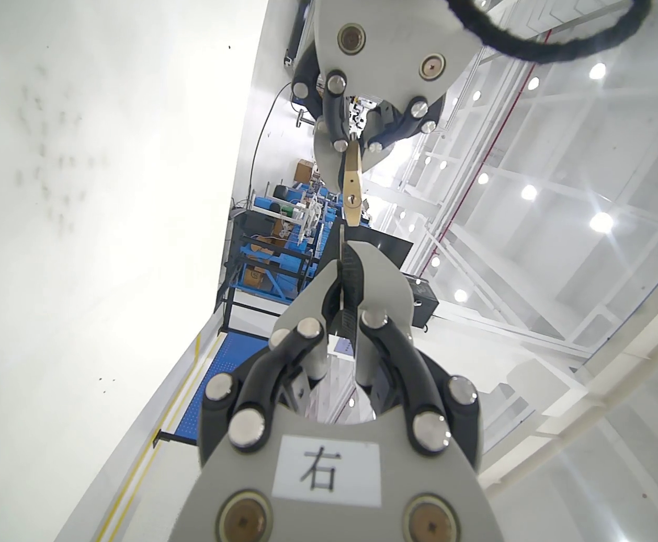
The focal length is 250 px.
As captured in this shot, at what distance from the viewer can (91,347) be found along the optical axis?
0.267m

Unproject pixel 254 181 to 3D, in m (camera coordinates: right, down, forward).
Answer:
(-0.867, -1.072, 2.988)

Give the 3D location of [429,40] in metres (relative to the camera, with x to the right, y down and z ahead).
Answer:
(0.044, -0.100, 0.099)

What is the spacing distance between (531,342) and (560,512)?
287.0cm

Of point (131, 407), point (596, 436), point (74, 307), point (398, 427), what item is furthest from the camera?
point (596, 436)

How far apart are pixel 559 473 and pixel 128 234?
5896 mm

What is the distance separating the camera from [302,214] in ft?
11.652

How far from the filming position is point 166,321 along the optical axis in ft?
1.409

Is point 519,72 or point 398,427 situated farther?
point 519,72

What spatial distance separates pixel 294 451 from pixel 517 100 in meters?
7.008

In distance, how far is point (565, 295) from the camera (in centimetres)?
372.8

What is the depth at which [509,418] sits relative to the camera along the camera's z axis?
15.292 ft

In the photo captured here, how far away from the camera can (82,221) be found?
202 millimetres

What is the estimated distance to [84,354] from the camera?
0.261 m

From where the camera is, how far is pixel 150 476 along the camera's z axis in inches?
86.35

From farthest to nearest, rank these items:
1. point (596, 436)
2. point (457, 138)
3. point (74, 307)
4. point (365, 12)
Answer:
point (457, 138)
point (596, 436)
point (74, 307)
point (365, 12)

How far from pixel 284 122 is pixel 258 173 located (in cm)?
93.7

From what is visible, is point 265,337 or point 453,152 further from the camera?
point 453,152

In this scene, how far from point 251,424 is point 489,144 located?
22.150ft

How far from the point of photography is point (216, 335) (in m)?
3.462

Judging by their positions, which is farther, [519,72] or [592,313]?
[519,72]

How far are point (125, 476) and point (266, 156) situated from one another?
11.629ft

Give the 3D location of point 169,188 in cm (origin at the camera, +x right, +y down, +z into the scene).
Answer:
(-19.8, -10.2, 30.6)
